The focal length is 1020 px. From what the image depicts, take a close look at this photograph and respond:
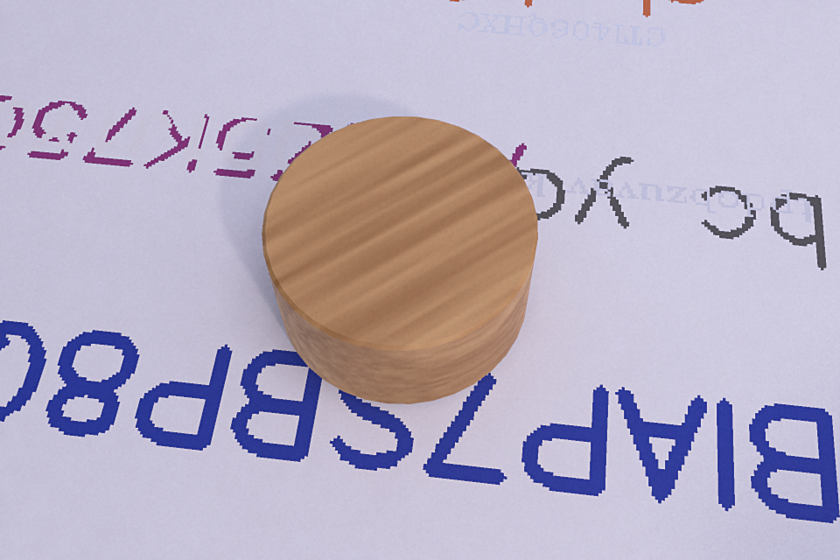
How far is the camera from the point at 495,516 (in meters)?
0.203

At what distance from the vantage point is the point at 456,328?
192 millimetres

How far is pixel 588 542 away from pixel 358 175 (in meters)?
0.086

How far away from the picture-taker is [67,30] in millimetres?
267

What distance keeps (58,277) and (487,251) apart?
100 millimetres

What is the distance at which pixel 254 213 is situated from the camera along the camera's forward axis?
23.8 centimetres

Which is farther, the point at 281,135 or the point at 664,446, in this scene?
the point at 281,135

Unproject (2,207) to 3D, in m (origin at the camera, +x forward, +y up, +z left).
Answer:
(0.240, 0.017, 0.098)

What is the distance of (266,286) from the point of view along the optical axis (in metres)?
0.229

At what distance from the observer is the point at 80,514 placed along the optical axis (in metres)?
0.204

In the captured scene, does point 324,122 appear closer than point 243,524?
No

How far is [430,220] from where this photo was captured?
0.204 meters

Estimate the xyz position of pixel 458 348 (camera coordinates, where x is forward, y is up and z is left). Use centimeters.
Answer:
(19.5, -1.3, -0.7)

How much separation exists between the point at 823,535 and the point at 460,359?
0.079 metres

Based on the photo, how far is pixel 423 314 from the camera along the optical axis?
0.635ft

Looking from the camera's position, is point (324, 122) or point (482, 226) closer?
point (482, 226)

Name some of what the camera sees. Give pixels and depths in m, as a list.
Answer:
- cylinder [401, 257]: 0.200 m

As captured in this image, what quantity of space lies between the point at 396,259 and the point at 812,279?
0.096 meters
